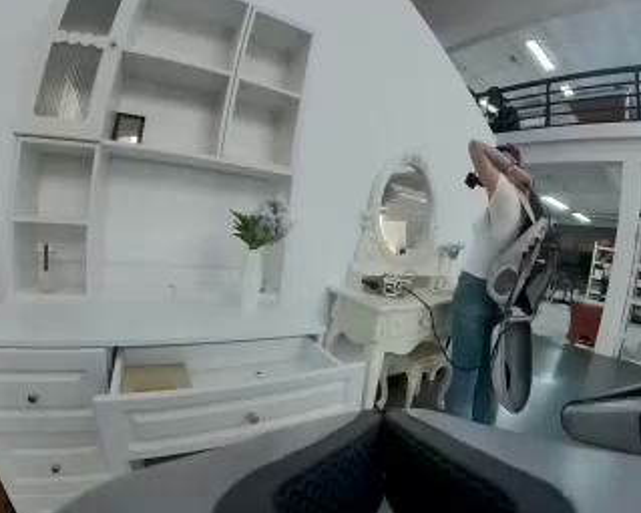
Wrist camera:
Q1. Estimate the camera's range to pixel column 431, row 224.
A1. 1.96 metres

Q2. Between pixel column 431, row 224 and pixel column 517, row 186, what's the distance?
A2. 0.75 metres

Q3. Okay, pixel column 507, row 79 versus pixel column 254, row 254: which one's closer to the camera?
A3. pixel column 254, row 254

Q4. Depth estimate for pixel column 199, row 423, please.
A4. 0.55 metres

